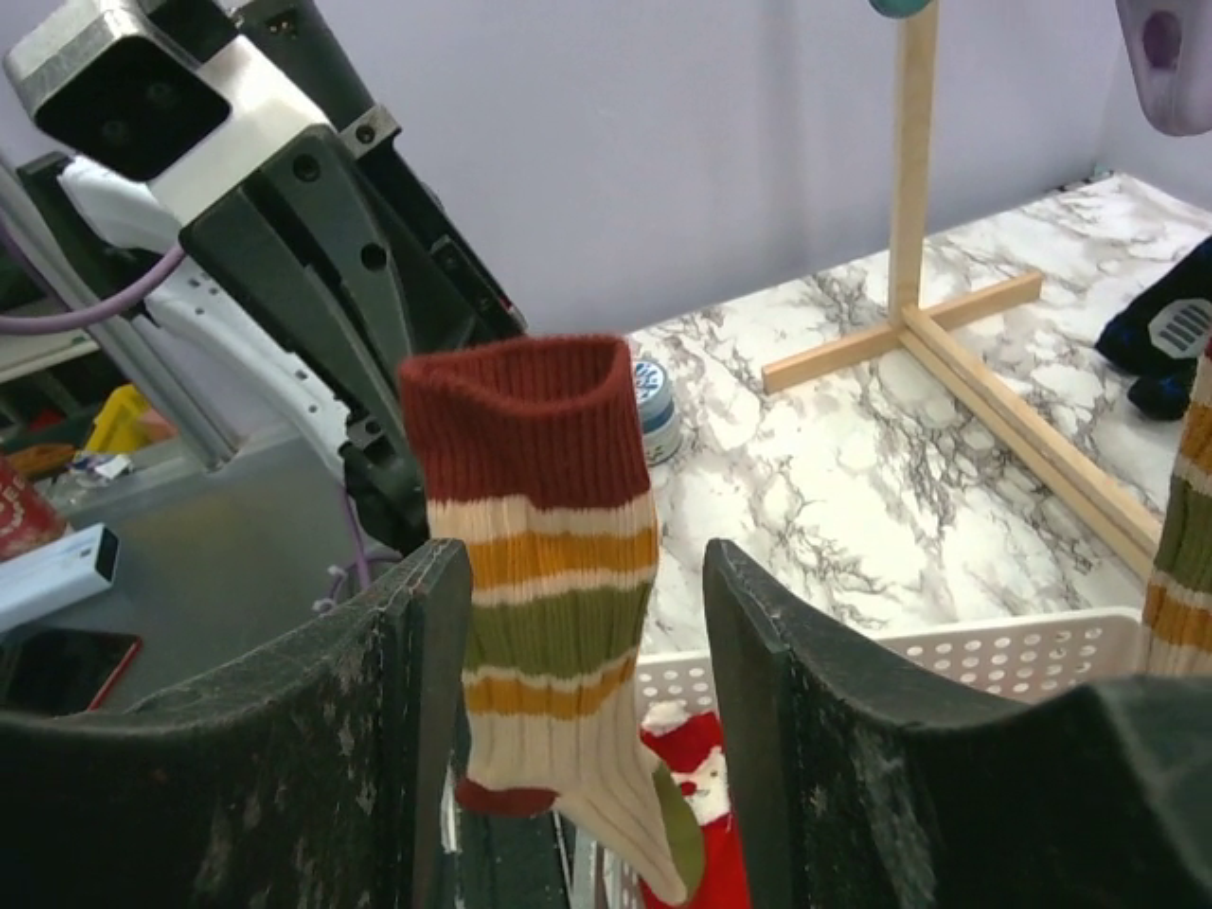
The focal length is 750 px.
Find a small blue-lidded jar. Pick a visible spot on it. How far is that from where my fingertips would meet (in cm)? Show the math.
Where the fingertips would meet: at (582, 557), depth ≈ 14.9 cm
Small blue-lidded jar: at (654, 389), depth ≈ 60.8 cm
Ahead = object depth - fingertip depth = 60.8 - 14.9 = 45.9 cm
Right of the fingertips ≈ 4.0 cm
Down from the fingertips ≈ -7.7 cm
Total distance = √(ahead² + right² + down²) = √(45.9² + 4.0² + (-7.7)²) = 46.7 cm
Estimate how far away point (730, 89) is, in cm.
70.6
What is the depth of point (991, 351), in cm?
64.8
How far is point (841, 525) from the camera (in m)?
0.55
